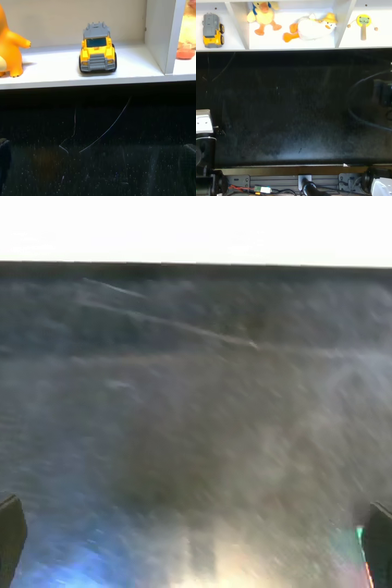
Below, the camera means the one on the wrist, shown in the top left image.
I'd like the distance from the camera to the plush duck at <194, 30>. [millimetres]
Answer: Its depth is about 317mm.
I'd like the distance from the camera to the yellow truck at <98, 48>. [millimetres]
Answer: Its depth is about 283mm.
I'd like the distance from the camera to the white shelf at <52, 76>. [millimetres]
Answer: Its depth is about 320mm.
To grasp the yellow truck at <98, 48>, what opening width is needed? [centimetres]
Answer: The yellow truck at <98, 48>: about 5.4cm.
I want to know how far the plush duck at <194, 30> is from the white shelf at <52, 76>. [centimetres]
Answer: Around 27.2cm.
